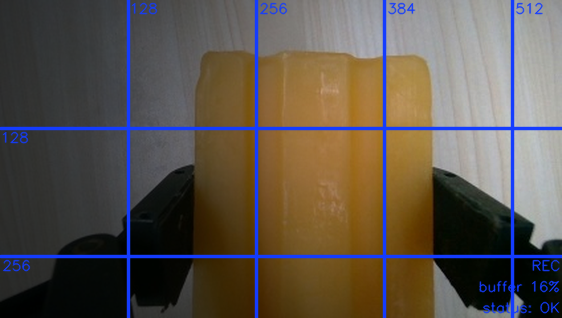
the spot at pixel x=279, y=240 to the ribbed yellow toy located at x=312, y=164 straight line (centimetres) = 2.2
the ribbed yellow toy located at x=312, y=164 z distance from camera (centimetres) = 7.3
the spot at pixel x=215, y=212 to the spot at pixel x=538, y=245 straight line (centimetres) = 20.0
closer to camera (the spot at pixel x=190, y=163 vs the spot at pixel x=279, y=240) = spot at pixel x=279, y=240
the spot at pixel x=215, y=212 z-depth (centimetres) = 7.9
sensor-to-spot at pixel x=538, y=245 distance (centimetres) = 17.2
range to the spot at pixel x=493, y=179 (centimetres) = 17.3
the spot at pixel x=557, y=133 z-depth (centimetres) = 17.5
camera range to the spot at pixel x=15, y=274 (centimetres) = 16.4
